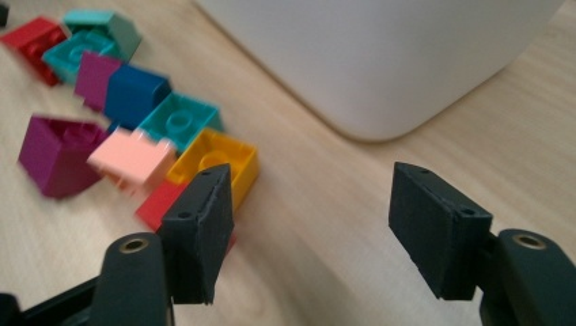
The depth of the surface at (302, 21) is 0.138 metres.
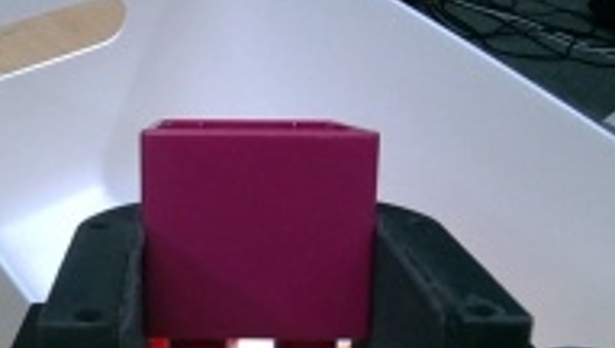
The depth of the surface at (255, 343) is 0.323 metres.
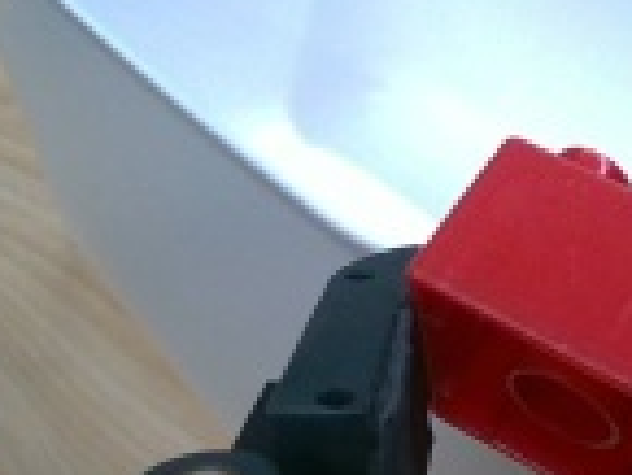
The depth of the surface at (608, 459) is 0.085 metres.
